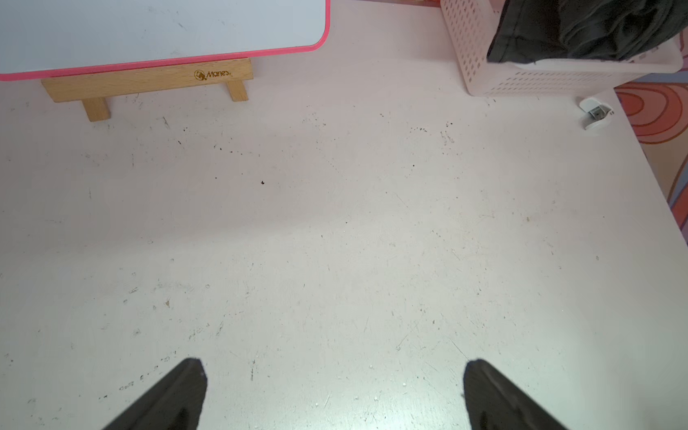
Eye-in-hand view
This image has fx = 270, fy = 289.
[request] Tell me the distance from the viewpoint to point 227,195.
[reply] 31.6 cm
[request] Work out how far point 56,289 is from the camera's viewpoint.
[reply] 24.8 cm
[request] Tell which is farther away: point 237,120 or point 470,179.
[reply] point 470,179
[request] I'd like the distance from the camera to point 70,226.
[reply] 26.6 cm
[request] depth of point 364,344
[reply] 30.8 cm
